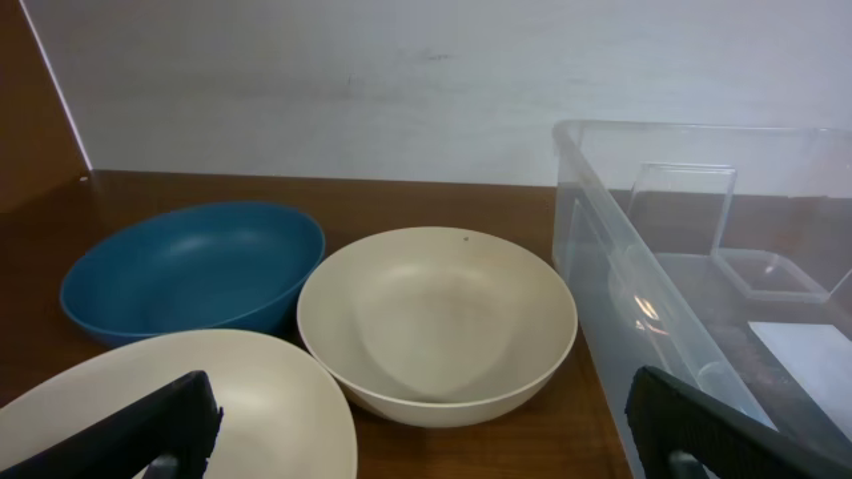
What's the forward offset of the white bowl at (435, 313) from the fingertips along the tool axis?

235 millimetres

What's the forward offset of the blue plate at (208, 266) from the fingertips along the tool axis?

300 millimetres

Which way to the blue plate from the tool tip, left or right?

left

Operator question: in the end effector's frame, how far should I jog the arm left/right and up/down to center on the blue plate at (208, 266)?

217 millimetres left, 139 millimetres down

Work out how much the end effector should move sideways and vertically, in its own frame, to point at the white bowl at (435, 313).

7 millimetres right, 147 millimetres down

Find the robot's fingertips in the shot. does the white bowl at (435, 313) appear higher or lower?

higher

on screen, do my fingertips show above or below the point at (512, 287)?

below

